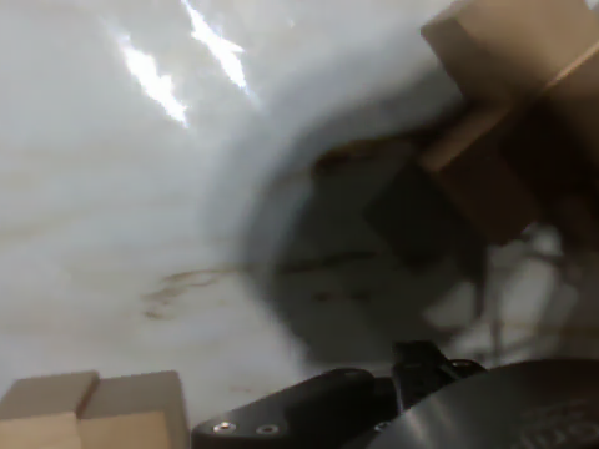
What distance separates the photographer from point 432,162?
0.32 m

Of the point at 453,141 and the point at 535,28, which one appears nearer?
the point at 535,28

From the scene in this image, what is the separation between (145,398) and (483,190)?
229mm

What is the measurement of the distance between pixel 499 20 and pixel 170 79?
0.18 meters

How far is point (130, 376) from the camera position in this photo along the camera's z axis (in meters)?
0.37

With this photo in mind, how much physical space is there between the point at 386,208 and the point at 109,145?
0.17 meters

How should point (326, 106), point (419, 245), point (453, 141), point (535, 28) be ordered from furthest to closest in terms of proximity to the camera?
point (419, 245)
point (326, 106)
point (453, 141)
point (535, 28)

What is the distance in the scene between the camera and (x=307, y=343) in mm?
374

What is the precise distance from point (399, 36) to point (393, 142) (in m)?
0.06

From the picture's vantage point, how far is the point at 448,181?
0.30 metres

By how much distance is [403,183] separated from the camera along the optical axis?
35.6 cm

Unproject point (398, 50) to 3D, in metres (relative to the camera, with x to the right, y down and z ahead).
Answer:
(0.060, -0.105, 0.339)

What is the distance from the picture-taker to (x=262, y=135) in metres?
0.34

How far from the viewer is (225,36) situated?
33.0cm

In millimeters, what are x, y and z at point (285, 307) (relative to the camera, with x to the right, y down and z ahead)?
(-9, 54, 368)

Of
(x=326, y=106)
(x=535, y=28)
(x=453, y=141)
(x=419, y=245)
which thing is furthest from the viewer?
(x=419, y=245)

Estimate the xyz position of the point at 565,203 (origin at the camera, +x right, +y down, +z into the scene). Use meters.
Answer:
(0.159, -0.012, 0.332)

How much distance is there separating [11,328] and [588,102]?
0.35 m

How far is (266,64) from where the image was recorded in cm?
33.5

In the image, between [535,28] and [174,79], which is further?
[174,79]

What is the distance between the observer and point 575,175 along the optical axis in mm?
300

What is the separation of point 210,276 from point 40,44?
6.48 inches

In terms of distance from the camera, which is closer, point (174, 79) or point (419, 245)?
point (174, 79)
